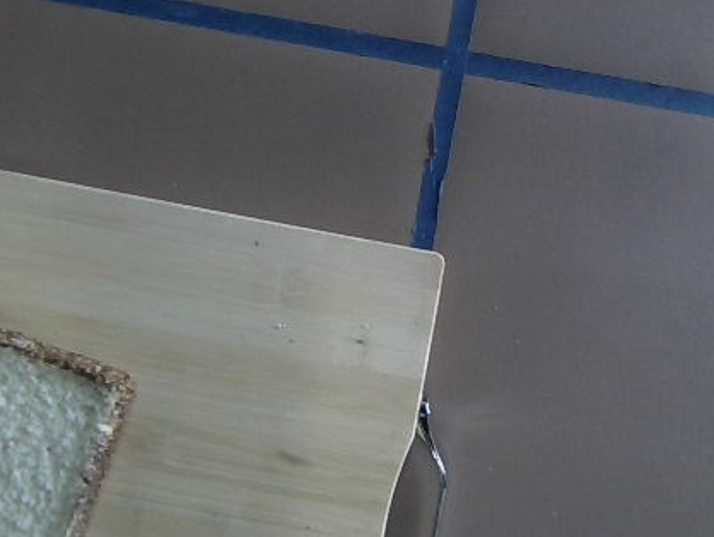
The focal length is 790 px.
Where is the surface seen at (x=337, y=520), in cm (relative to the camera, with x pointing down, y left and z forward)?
(11.0, 0.8, 34.9)

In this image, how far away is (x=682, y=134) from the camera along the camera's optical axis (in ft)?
1.121

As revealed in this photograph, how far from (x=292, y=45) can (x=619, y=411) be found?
21.9 cm

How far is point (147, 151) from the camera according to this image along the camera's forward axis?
35.8 cm

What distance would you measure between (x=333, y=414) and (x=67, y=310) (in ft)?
0.408

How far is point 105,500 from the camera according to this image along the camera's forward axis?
0.354 meters

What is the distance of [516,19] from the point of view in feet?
1.133

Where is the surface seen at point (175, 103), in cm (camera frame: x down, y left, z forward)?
(-7.3, 8.0, 35.7)

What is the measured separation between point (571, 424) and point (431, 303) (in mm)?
84

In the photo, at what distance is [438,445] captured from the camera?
0.352m

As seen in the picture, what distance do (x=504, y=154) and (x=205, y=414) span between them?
0.174 m

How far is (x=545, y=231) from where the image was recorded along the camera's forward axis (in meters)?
0.347

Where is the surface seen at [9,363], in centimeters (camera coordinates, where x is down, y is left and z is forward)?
(4.1, 14.8, 35.0)

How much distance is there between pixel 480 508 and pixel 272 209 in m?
0.163

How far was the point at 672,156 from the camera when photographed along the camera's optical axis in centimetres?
34.2

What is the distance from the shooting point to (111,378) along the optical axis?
1.145 ft

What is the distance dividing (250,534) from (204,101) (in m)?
0.191

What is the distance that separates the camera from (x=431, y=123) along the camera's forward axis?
0.349m
